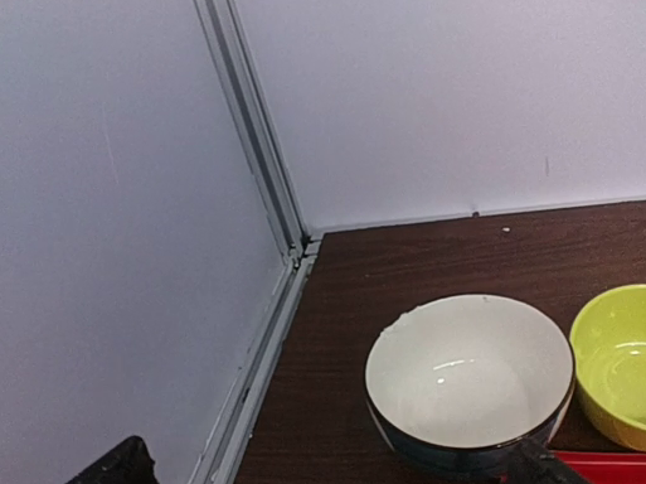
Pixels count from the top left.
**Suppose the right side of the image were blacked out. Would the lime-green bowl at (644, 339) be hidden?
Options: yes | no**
yes

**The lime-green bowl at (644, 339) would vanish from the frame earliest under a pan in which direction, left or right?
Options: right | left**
left

